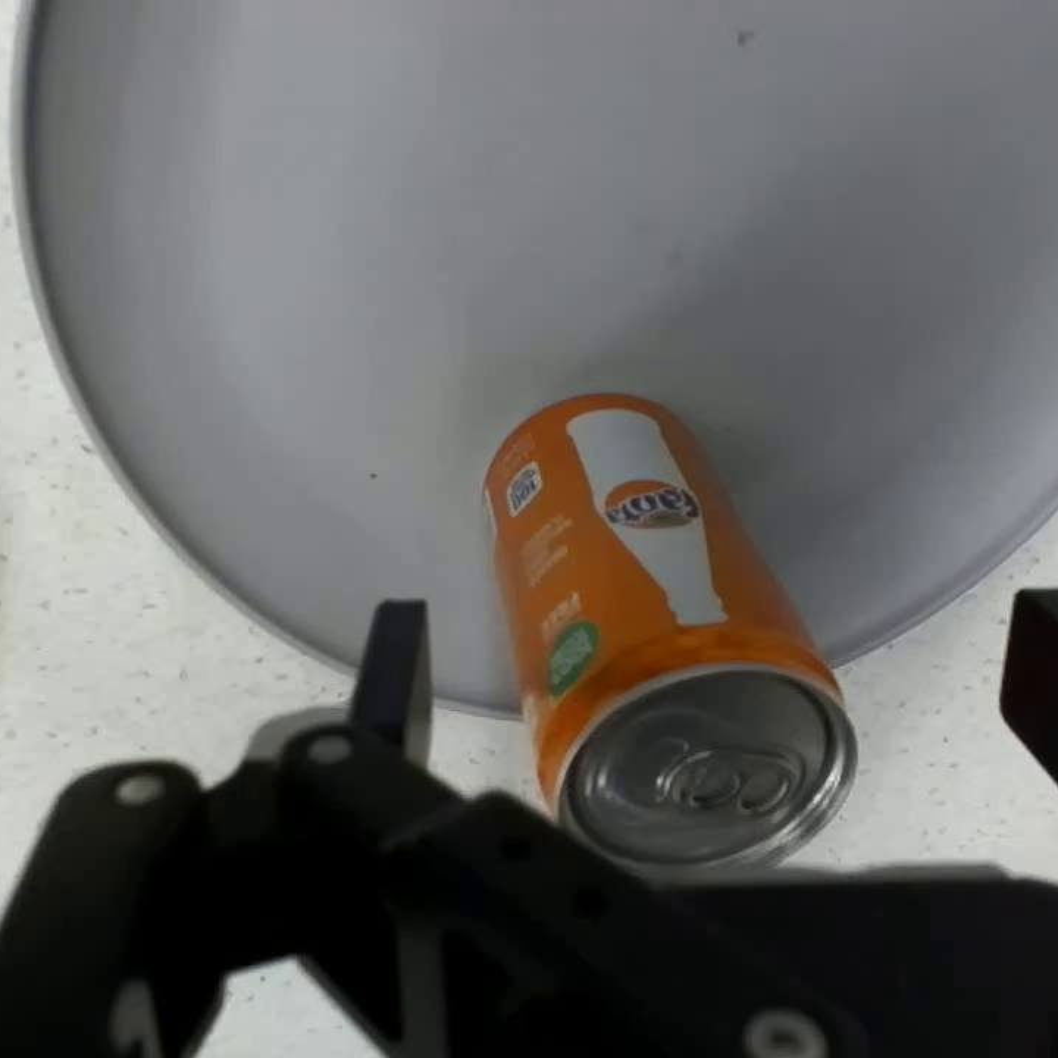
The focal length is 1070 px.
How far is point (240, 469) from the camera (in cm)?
25.5
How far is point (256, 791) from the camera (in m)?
0.115
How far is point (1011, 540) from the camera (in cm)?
28.9
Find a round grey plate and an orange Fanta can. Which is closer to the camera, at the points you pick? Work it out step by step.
Round grey plate: pixel (303, 294), depth ≈ 24.0 cm
Orange Fanta can: pixel (639, 573), depth ≈ 19.6 cm
Depths: 19.6 < 24.0
Closer: orange Fanta can
